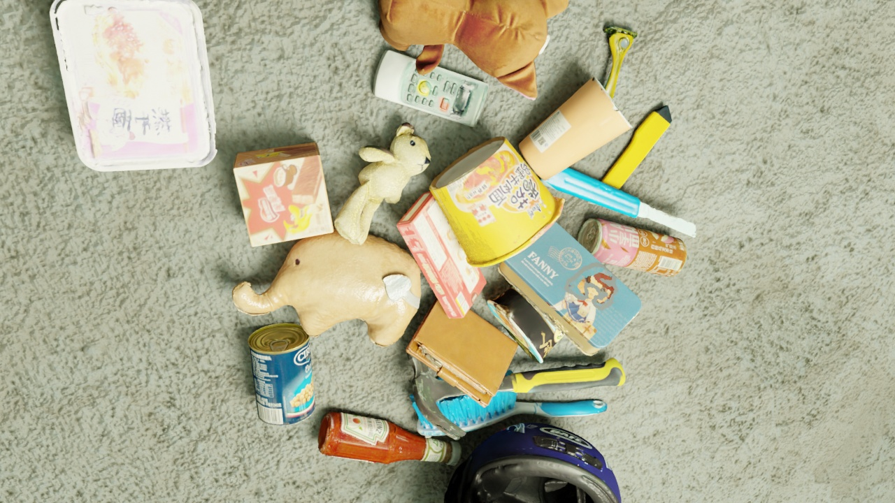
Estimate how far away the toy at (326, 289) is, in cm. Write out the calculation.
Edges: (234, 286), (417, 311)
True size parallel to the image plane ~ 22.6 cm
Apparent size = sqrt((417 - 234)**2 + (311 - 286)**2) = 185 px
Focal length ~ 640 px
Depth = focal length * true size / apparent size = 640 * 22.6 / 185 = 78.2 cm
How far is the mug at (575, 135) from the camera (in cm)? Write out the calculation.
Edges: (528, 164), (613, 101)
True size parallel to the image plane ~ 13.0 cm
Apparent size = sqrt((613 - 528)**2 + (164 - 101)**2) = 106 px
Depth = focal length * true size / apparent size = 640 * 13.0 / 106 = 78.5 cm
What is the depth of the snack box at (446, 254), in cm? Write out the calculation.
Edges: (409, 207), (470, 308)
True size parallel to the image plane ~ 15.0 cm
Apparent size = sqrt((470 - 409)**2 + (308 - 207)**2) = 118 px
Depth = focal length * true size / apparent size = 640 * 15.0 / 118 = 81.4 cm
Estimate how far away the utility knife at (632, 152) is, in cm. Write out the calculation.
Edges: (668, 107), (608, 185)
True size parallel to the image plane ~ 13.3 cm
Apparent size = sqrt((668 - 608)**2 + (185 - 107)**2) = 98 px
Depth = focal length * true size / apparent size = 640 * 13.3 / 98 = 86.9 cm
